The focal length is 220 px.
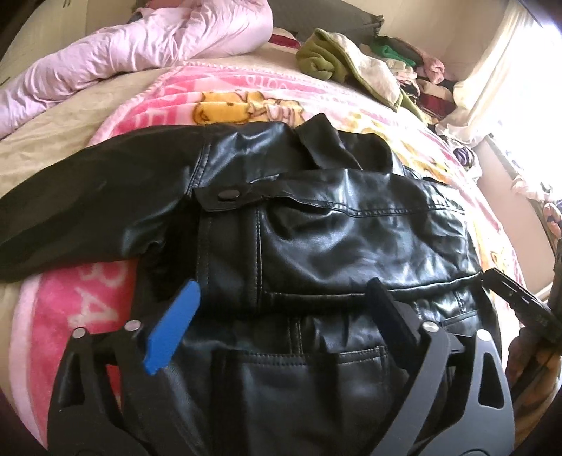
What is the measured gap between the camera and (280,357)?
0.410 ft

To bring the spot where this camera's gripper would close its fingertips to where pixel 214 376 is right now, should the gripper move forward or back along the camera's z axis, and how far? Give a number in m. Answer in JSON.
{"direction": "back", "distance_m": 0.025}

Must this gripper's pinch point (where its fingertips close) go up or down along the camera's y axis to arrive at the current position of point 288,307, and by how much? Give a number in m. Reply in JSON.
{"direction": "down", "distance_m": 0.025}

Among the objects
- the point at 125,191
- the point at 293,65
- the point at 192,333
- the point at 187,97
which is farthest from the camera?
the point at 293,65

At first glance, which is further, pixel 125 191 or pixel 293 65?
pixel 293 65

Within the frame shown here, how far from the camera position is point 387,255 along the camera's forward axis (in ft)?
0.662

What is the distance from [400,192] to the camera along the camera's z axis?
0.247 metres

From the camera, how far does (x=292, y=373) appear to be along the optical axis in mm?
118

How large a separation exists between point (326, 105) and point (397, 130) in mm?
252

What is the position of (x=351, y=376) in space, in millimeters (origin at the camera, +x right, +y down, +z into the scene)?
(52, 112, 123)

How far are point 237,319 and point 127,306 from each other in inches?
3.35

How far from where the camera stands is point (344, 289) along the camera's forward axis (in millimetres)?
157

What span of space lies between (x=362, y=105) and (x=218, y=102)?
45.0 cm

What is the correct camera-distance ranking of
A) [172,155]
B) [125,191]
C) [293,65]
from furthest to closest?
[293,65] → [172,155] → [125,191]

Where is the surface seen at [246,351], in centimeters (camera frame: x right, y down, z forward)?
(-2.2, 8.4, 12.2)

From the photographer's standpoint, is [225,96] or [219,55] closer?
[225,96]

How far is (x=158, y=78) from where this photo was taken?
363mm

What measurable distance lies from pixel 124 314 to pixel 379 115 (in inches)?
27.29

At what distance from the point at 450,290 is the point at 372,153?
233 mm

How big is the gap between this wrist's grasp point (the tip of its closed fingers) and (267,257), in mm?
20

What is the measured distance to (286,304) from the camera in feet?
0.478

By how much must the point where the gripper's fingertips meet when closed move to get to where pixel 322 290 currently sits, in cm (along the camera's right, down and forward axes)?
(3.1, 1.5, 2.2)

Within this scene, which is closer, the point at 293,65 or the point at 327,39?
the point at 327,39

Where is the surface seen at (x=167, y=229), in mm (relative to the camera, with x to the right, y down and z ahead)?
(-84, 5, 145)

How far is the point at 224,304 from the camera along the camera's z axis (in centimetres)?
13.0

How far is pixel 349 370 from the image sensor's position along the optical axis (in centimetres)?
12.5

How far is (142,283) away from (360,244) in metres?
0.191
